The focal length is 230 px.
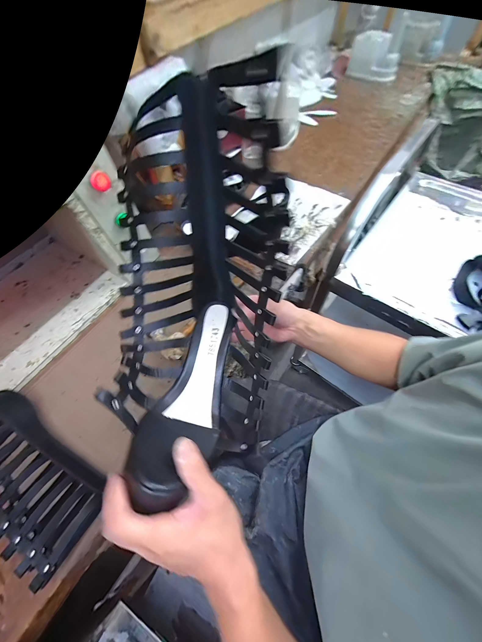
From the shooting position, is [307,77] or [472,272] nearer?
[472,272]

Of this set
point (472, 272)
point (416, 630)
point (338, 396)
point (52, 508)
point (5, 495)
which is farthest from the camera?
point (338, 396)

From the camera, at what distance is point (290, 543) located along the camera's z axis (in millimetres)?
356

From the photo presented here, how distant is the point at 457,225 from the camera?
52.7cm

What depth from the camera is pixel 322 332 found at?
37.0 centimetres

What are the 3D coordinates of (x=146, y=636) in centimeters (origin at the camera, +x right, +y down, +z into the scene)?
(-18.4, 61.5, 44.9)

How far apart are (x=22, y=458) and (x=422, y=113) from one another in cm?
162.8

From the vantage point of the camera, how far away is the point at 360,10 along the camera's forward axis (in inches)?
55.68

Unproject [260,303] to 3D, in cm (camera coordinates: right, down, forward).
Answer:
(2.3, -2.0, 26.2)

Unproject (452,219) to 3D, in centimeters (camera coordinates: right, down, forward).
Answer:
(48.5, -23.3, 52.8)

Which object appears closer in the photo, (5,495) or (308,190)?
(5,495)

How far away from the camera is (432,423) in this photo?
9.02 inches

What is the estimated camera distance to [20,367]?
0.462 m

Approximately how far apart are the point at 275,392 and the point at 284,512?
0.688 feet

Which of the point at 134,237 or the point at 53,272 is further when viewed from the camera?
the point at 53,272

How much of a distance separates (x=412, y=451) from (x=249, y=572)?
0.624ft

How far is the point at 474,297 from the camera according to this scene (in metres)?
0.423

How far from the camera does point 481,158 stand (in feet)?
2.856

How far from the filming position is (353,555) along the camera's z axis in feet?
0.766

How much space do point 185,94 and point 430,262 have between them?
25.58 inches

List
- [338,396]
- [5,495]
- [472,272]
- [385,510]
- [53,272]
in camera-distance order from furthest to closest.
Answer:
[338,396] → [53,272] → [472,272] → [5,495] → [385,510]

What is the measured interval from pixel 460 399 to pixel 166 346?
13.08 inches

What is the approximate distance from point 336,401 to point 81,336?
993mm
